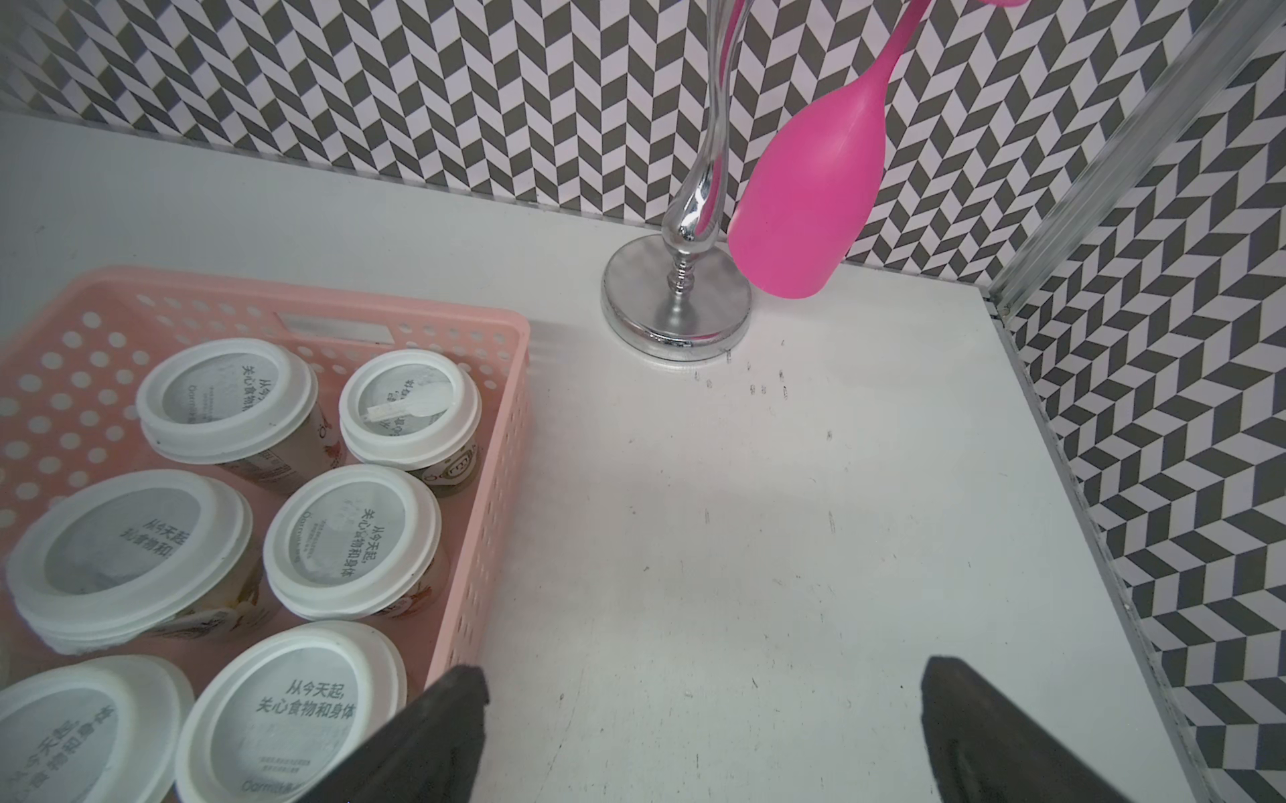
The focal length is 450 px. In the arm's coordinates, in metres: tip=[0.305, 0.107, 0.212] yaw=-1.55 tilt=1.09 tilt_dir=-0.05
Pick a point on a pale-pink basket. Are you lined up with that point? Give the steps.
Pale-pink basket: at (145, 308)
Going straight down, the gripper lands at: (633, 734)
Gap right in the picture ≈ -0.315 m
Gap up in the picture ≈ 0.193 m
Picture right, in the arm's axes = (cos(yaw), sin(yaw)) = (cos(-1.55), sin(-1.55)) = (0.021, -1.000)
Picture up, in the arm's axes = (-sin(yaw), cos(yaw)) = (1.000, 0.021)
Move = gap right * picture right + gap up * picture up = -0.315 * (0.021, -1.000) + 0.193 * (1.000, 0.021) = (0.186, 0.319) m
Goal = tip + move = (0.305, 0.107) + (0.186, 0.319) = (0.491, 0.426) m
Distance to move = sqrt(0.186^2 + 0.319^2) = 0.369 m
Lined up (within 0.02 m)? 0.369 >= 0.02, so no
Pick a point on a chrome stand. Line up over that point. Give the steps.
Chrome stand: at (676, 291)
Going straight down, the gripper lands at: (633, 734)
Gap right in the picture ≈ 0.018 m
Gap up in the picture ≈ 0.329 m
Picture right, in the arm's axes = (cos(yaw), sin(yaw)) = (cos(-1.55), sin(-1.55)) = (0.021, -1.000)
Picture up, in the arm's axes = (-sin(yaw), cos(yaw)) = (1.000, 0.021)
Move = gap right * picture right + gap up * picture up = 0.018 * (0.021, -1.000) + 0.329 * (1.000, 0.021) = (0.329, -0.011) m
Goal = tip + move = (0.305, 0.107) + (0.329, -0.011) = (0.634, 0.096) m
Distance to move = sqrt(0.329^2 + (-0.011)^2) = 0.329 m
Lined up before moving (within 0.02 m)? 0.329 >= 0.02, so no
